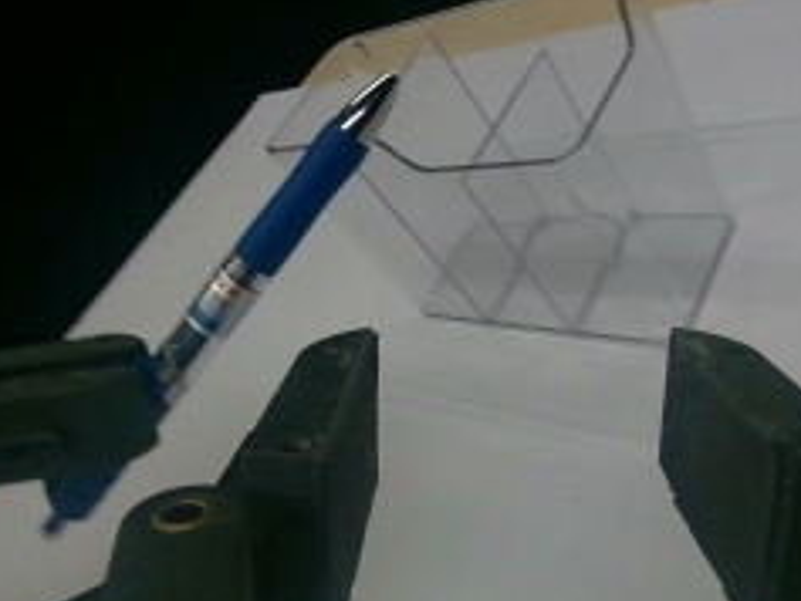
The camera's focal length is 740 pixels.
What's the actual width across the organizer located at 532,204? Reply in plain English.
Answer:
12.7 centimetres wide.
The blue pen located at 336,150 or the organizer located at 532,204: which one is farther away from the camera? Reply in plain English.
Answer:
I think the organizer.
